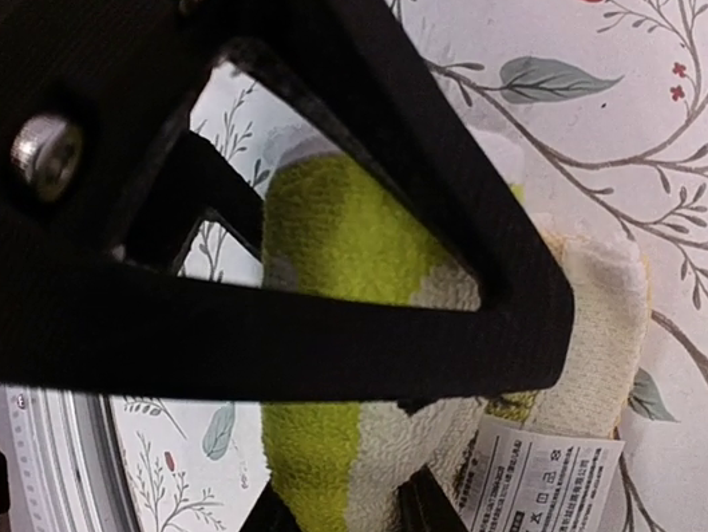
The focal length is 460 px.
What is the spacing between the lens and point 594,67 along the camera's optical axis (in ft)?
0.319

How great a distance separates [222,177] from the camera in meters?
0.117

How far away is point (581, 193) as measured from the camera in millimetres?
99

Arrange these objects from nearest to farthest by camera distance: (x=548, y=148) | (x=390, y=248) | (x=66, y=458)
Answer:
(x=390, y=248) < (x=548, y=148) < (x=66, y=458)

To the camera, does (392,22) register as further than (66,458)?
No

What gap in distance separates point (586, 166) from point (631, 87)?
2.4 centimetres

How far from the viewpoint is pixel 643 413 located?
0.087 metres

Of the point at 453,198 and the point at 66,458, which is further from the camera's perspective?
the point at 66,458

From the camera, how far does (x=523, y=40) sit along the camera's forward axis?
0.107 meters

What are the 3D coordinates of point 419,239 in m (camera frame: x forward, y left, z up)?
(0.070, -0.010, 0.004)

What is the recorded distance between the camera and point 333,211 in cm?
7.3

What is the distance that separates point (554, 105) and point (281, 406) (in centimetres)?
9.4

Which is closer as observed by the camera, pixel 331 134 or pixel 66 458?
pixel 331 134

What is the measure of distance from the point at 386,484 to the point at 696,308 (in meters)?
0.078

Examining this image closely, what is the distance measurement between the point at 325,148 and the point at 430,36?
7.0cm

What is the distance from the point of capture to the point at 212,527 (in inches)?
5.98

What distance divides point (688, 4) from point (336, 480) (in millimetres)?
137

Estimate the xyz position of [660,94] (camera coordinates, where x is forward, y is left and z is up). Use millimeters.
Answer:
(89, -75, 41)

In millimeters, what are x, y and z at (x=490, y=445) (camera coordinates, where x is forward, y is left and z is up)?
(96, -31, -41)

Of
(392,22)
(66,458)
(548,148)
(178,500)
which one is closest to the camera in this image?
(392,22)

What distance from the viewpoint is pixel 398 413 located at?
0.070m

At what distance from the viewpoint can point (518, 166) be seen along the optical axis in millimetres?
107

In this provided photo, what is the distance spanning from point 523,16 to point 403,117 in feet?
0.291
